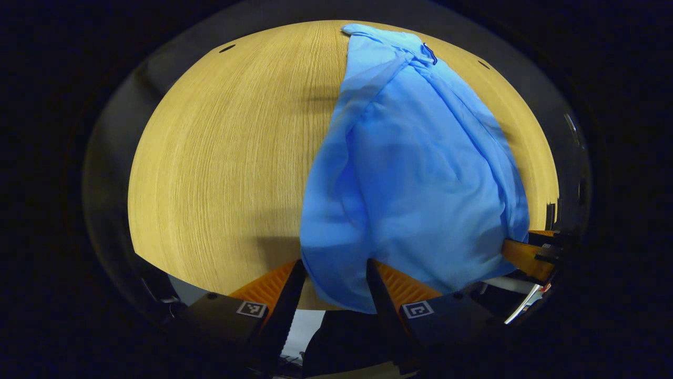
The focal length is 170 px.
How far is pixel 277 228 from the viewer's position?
144 mm

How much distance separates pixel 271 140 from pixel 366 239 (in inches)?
5.61

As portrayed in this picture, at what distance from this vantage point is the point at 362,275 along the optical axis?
13.2cm

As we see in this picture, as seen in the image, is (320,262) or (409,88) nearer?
(320,262)

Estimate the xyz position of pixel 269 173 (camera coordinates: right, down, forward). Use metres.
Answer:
(-0.065, -0.022, 0.151)

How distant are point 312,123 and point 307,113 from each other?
0.017 metres

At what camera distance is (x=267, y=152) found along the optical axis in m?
0.154

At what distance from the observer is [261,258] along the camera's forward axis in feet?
0.460

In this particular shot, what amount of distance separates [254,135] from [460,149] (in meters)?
0.228

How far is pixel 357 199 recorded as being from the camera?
143 mm

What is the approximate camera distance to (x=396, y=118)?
148 millimetres

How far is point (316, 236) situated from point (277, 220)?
0.134 feet

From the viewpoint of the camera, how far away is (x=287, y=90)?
16.8 centimetres

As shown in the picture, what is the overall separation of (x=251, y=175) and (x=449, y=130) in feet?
0.734

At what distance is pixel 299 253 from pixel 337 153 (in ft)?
0.353

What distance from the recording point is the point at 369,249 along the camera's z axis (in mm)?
136

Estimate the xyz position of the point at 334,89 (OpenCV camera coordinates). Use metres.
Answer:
(-0.003, -0.143, 0.167)

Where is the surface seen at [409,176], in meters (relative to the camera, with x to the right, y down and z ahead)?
(0.067, -0.018, 0.143)

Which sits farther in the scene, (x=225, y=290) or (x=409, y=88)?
(x=409, y=88)

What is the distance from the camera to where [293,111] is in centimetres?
16.2
